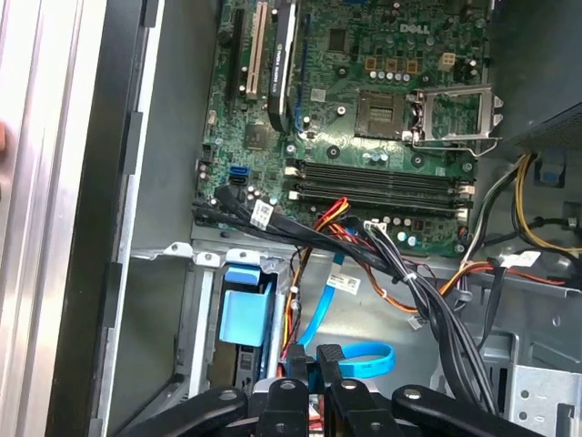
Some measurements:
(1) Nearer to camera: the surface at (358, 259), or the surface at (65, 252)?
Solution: the surface at (358, 259)
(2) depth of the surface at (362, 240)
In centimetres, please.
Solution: about 26.5 cm
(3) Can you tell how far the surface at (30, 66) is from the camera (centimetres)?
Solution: about 36.9 cm
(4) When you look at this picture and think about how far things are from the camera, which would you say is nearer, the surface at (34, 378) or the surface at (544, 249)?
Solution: the surface at (544, 249)
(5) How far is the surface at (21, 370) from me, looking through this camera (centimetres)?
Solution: about 35.4 cm
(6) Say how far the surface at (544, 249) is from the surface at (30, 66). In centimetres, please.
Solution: about 50.8 cm
